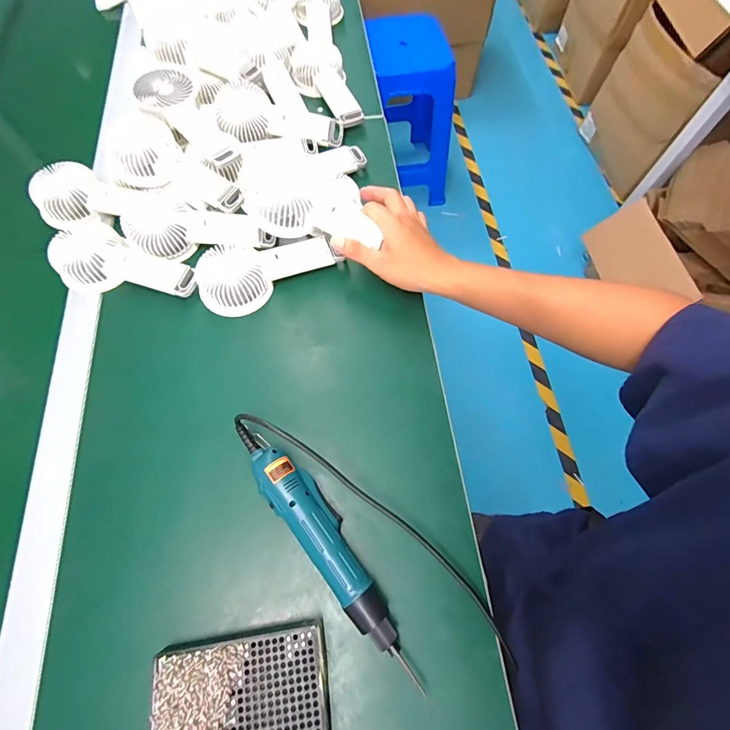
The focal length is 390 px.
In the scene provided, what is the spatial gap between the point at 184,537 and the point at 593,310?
1.490 ft

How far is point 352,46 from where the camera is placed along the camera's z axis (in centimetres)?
67.0

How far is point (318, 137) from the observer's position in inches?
22.35

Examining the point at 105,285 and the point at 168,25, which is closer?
the point at 105,285

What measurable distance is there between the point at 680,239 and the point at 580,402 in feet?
1.619

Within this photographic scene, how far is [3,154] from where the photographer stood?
887mm

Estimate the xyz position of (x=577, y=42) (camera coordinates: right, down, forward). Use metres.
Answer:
(0.863, -1.309, 1.588)

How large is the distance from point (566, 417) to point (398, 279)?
93.5 centimetres

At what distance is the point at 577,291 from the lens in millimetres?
369

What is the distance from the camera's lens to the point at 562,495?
1081 millimetres

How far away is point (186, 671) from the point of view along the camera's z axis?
0.318 metres

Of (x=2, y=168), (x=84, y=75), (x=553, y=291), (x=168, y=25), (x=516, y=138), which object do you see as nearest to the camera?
(x=553, y=291)

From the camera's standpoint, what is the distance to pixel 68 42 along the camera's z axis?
1179 mm

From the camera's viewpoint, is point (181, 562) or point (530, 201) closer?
point (181, 562)

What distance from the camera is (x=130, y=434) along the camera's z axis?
405mm

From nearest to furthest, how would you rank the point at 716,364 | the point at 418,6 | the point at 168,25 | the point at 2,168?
the point at 716,364, the point at 168,25, the point at 2,168, the point at 418,6

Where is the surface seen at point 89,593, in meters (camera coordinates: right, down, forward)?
(-0.259, 0.215, 0.368)

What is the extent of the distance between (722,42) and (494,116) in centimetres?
74.7

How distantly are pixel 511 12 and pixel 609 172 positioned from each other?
2.962 ft

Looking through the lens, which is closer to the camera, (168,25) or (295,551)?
(295,551)

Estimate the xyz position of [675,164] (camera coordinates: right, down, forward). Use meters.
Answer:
(0.806, -0.520, 1.015)

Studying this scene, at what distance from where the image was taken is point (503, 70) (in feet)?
5.146

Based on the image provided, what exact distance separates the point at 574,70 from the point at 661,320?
1.870 meters
